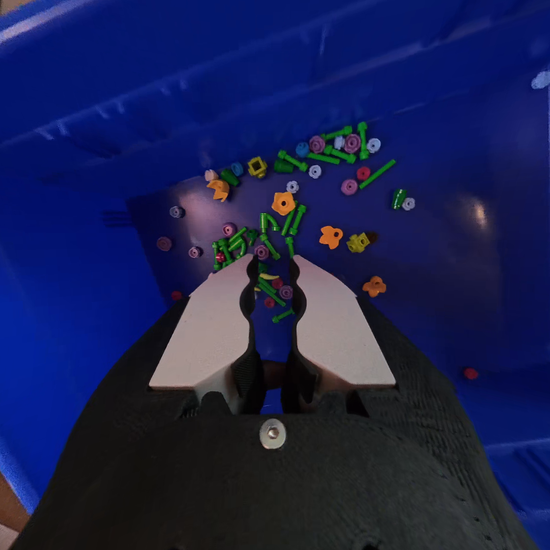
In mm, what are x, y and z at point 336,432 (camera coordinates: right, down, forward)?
(13, 34, 49)

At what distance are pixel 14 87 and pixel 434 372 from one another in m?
0.139

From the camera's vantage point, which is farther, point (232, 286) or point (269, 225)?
point (269, 225)

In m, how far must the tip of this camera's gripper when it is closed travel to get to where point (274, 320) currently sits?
0.049

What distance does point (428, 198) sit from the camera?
142mm

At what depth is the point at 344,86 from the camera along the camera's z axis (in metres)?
0.098

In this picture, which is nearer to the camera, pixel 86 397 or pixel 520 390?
pixel 86 397

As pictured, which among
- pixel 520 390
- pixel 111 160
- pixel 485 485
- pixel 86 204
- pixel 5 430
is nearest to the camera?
pixel 485 485

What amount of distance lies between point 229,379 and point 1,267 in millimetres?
104

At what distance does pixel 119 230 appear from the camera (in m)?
0.149

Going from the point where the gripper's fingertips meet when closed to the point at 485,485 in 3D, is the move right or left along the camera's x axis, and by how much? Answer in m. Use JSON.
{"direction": "right", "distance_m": 0.042}

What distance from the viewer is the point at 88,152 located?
97 mm

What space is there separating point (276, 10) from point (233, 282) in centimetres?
8.6

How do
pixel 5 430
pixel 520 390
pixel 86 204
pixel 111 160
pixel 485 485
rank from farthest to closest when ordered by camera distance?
pixel 520 390, pixel 86 204, pixel 111 160, pixel 5 430, pixel 485 485

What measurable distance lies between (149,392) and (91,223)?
4.57 inches

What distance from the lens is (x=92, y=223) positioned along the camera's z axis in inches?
5.19

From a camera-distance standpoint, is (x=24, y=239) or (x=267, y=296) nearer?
(x=24, y=239)

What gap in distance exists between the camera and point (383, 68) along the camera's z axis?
0.305 ft

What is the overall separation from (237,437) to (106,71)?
0.327ft

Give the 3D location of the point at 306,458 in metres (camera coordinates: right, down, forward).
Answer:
(0.006, 0.036, 0.046)

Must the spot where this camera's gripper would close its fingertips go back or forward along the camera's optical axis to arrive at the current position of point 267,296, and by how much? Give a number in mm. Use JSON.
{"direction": "forward", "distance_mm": 24}

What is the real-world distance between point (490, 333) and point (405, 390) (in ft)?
0.486

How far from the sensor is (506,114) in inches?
5.08

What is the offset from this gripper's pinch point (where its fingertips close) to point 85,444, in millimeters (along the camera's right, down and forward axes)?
(-42, 47, -92)

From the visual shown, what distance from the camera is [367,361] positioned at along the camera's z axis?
6.8 cm

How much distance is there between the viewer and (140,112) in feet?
0.269

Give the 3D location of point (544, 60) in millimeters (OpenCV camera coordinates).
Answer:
(136, -109, 117)
